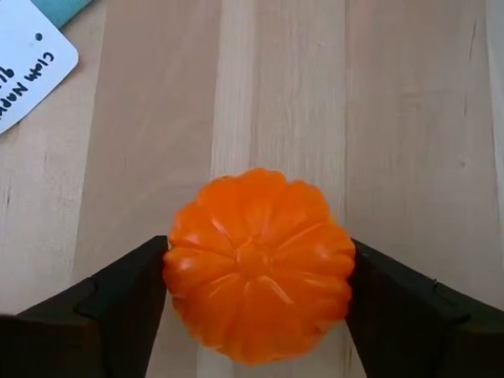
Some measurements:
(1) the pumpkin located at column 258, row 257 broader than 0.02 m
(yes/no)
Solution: yes
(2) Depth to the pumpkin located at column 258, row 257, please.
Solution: 2.8 in
